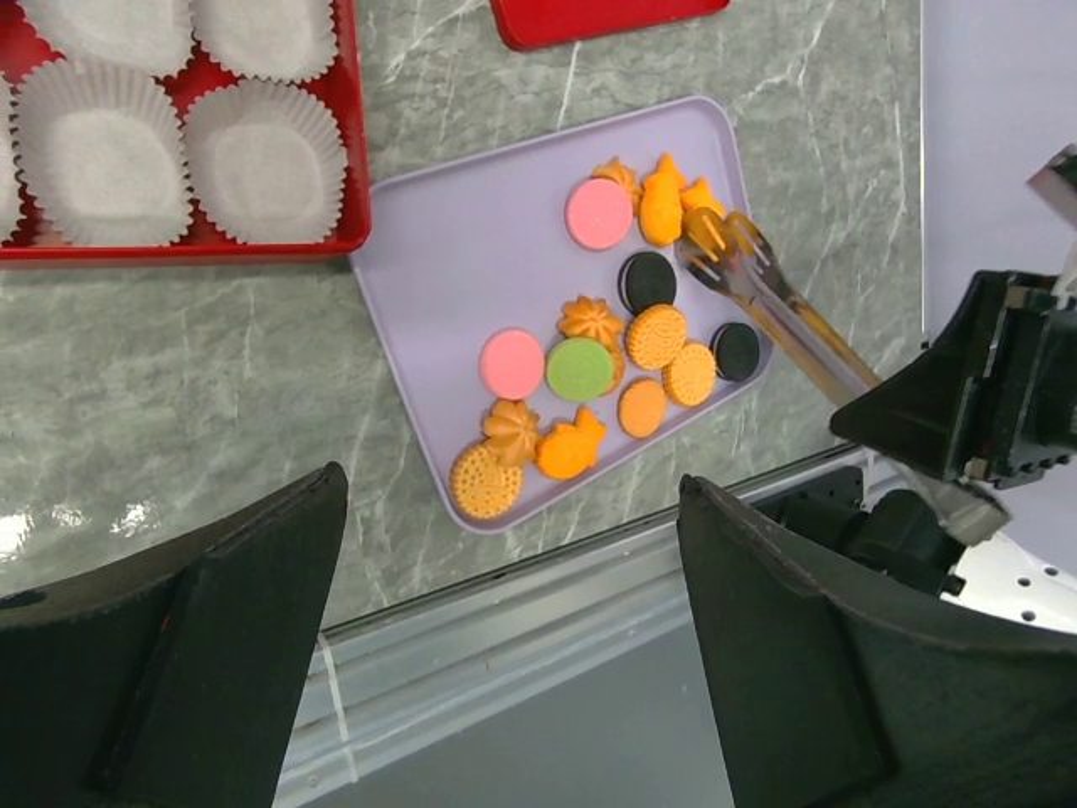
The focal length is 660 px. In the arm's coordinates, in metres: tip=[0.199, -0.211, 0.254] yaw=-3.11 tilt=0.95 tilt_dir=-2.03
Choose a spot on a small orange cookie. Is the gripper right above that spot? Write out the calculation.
Small orange cookie: pixel (657, 337)
Spot straight below the gripper: (278, 408)
Gap right in the picture ~ 0.244 m
Gap up in the picture ~ 0.043 m
Picture right, in the arm's axes = (cos(yaw), sin(yaw)) = (cos(-3.11), sin(-3.11)) = (-1.000, -0.032)
Picture up, in the arm's axes = (-sin(yaw), cos(yaw)) = (0.032, -1.000)
Move = gap right * picture right + gap up * picture up = 0.244 * (-1.000, -0.032) + 0.043 * (0.032, -1.000) = (-0.243, -0.051) m
New position = tip + move = (0.199, -0.211) + (-0.243, -0.051) = (-0.044, -0.262) m
Distance to move = sqrt((-0.243)**2 + (-0.051)**2) = 0.248 m
Lined up (within 0.02 m)? 0.248 >= 0.02, so no
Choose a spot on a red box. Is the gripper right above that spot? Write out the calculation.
Red box: pixel (211, 251)
Spot straight below the gripper: (278, 408)
Gap right in the picture ~ -0.038 m
Gap up in the picture ~ 0.072 m
Picture right, in the arm's axes = (cos(yaw), sin(yaw)) = (cos(-3.11), sin(-3.11)) = (-1.000, -0.032)
Picture up, in the arm's axes = (-sin(yaw), cos(yaw)) = (0.032, -1.000)
Move = gap right * picture right + gap up * picture up = -0.038 * (-1.000, -0.032) + 0.072 * (0.032, -1.000) = (0.040, -0.071) m
New position = tip + move = (0.199, -0.211) + (0.040, -0.071) = (0.239, -0.282) m
Distance to move = sqrt(0.040**2 + (-0.071)**2) = 0.081 m
Lined up (within 0.02 m)? 0.081 >= 0.02, so no
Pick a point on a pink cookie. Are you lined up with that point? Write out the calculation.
Pink cookie: pixel (599, 206)
Spot straight below the gripper: (278, 408)
Gap right in the picture ~ 0.196 m
Gap up in the picture ~ 0.127 m
Picture right, in the arm's axes = (cos(yaw), sin(yaw)) = (cos(-3.11), sin(-3.11)) = (-1.000, -0.032)
Picture up, in the arm's axes = (-sin(yaw), cos(yaw)) = (0.032, -1.000)
Move = gap right * picture right + gap up * picture up = 0.196 * (-1.000, -0.032) + 0.127 * (0.032, -1.000) = (-0.192, -0.133) m
New position = tip + move = (0.199, -0.211) + (-0.192, -0.133) = (0.007, -0.344) m
Distance to move = sqrt((-0.192)**2 + (-0.133)**2) = 0.234 m
Lined up (within 0.02 m)? 0.234 >= 0.02, so no
